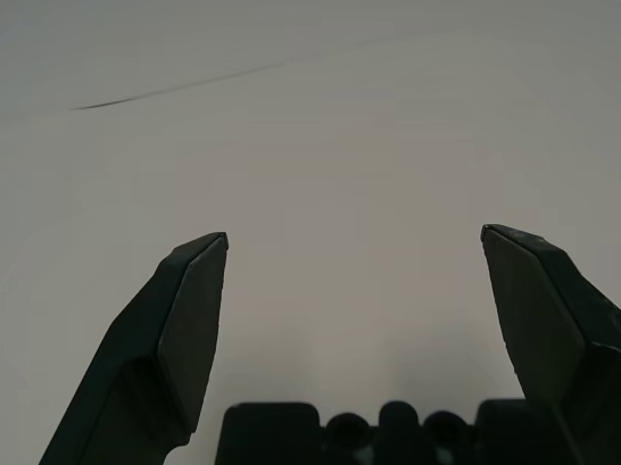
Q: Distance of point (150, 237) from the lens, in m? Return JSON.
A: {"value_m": 0.273}
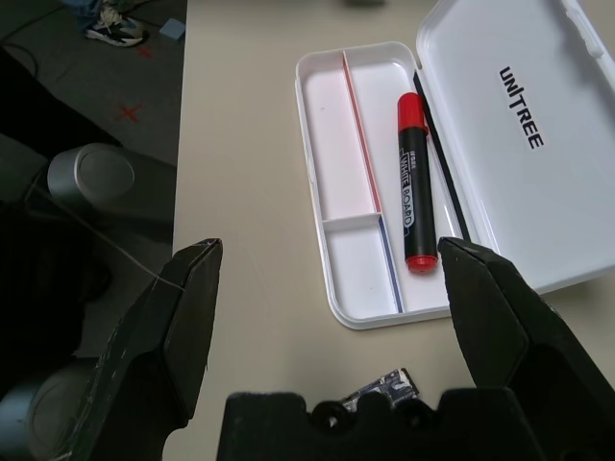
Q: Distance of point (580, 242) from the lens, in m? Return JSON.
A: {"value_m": 0.168}
